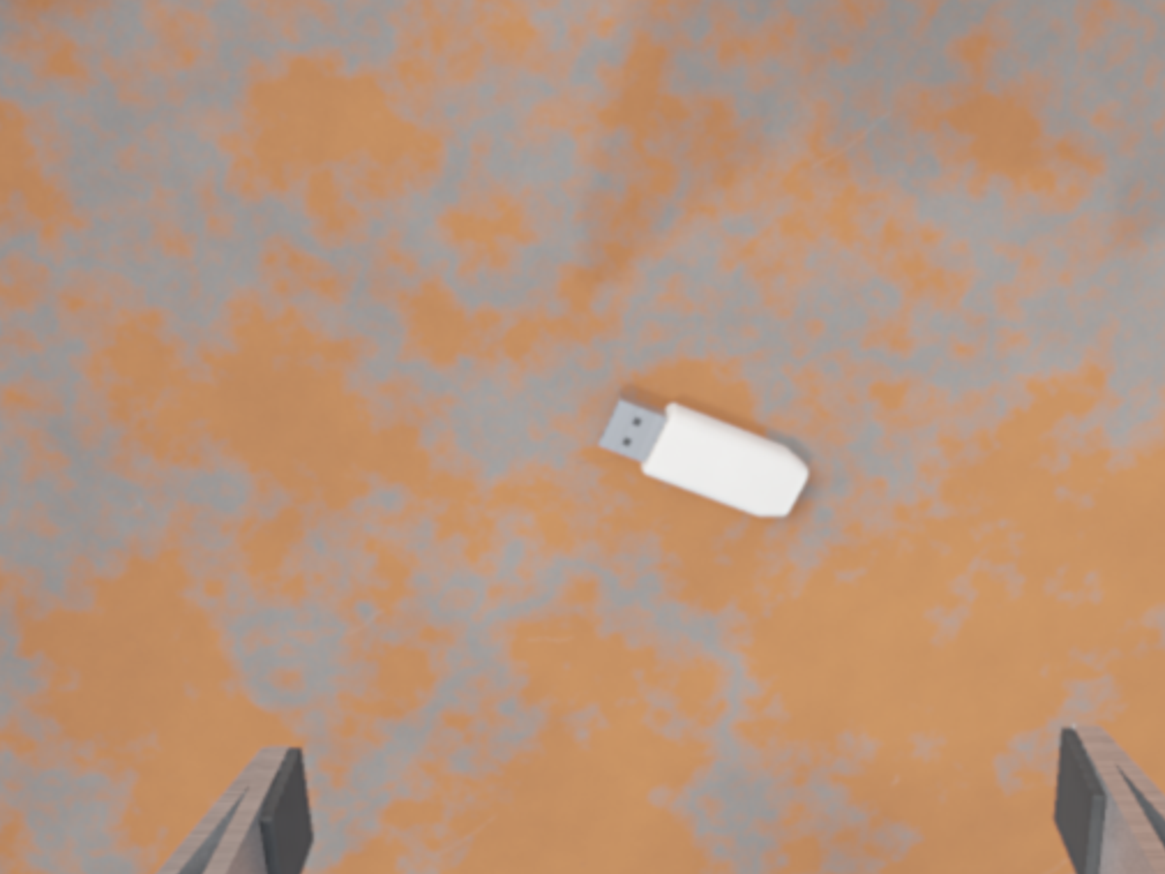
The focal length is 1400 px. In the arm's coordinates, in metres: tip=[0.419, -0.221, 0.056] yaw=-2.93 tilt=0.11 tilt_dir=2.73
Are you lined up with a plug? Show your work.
Plug: at (704, 455)
Where the gripper would land: (619, 378)
Error right in the picture ≈ 0.018 m
Error up in the picture ≈ -0.016 m
Picture right, in the arm's axes = (cos(yaw), sin(yaw)) = (cos(-2.93), sin(-2.93)) = (-0.978, -0.210)
Picture up, in the arm's axes = (-sin(yaw), cos(yaw)) = (0.210, -0.978)
Move = error right × picture right + error up × picture up = 0.018 × (-0.978, -0.210) + (-0.016) × (0.210, -0.978) = (-0.021, 0.012) m
Goal = tip + move = (0.419, -0.221) + (-0.021, 0.012) = (0.398, -0.209) m
Length of the move = √((-0.021)² + 0.012²) = 0.024 m
Lined up (within 0.02 m)? 0.024 ≥ 0.02, so no
